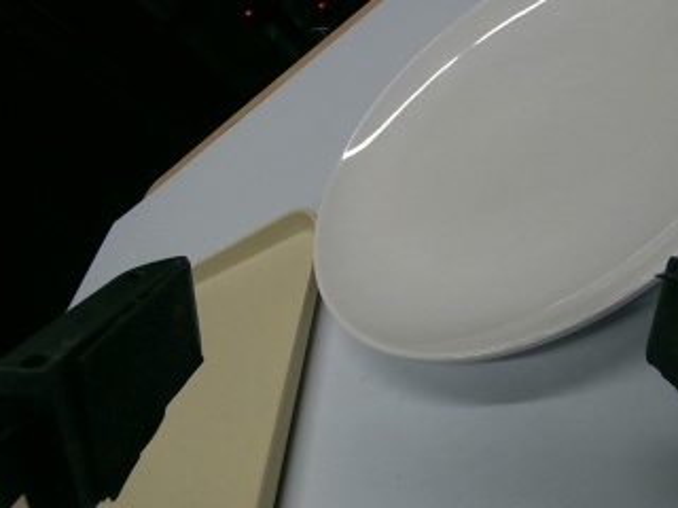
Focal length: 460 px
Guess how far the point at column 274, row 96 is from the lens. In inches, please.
around 19.6 in
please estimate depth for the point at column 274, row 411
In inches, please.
around 8.7 in
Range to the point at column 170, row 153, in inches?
around 59.0 in
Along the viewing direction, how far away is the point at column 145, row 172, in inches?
around 58.4 in
